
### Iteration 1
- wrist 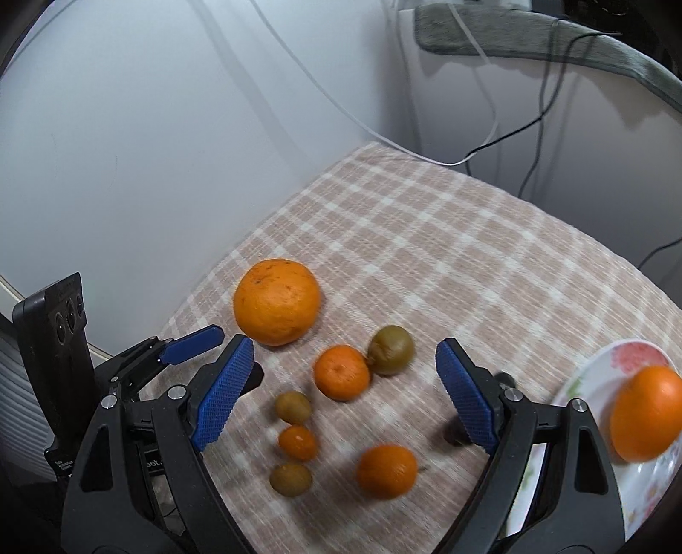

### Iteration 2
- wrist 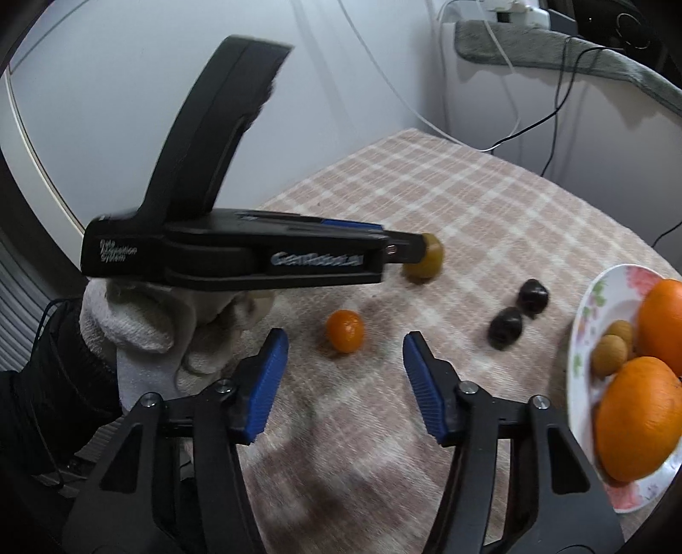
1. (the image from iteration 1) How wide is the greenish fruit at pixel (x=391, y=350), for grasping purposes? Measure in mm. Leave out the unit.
34
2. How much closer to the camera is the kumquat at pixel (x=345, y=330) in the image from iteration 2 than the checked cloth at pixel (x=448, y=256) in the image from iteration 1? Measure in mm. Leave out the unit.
52
